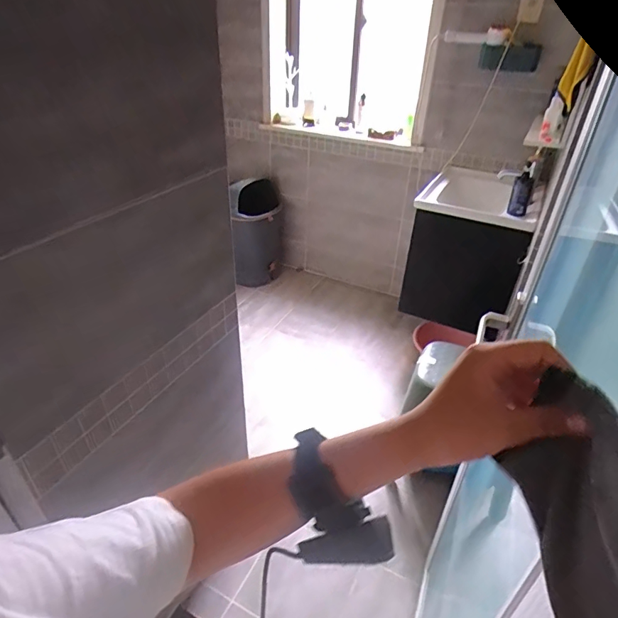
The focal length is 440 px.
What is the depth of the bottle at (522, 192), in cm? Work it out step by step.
Opposite edges: (530, 160), (514, 217)
Real size ≈ 22.6 cm
Apparent size = √((530 − 514)² + (217 − 160)²) = 59 px
Depth = focal length × real size / apparent size = 440 × 22.6 / 59 = 168.5 cm
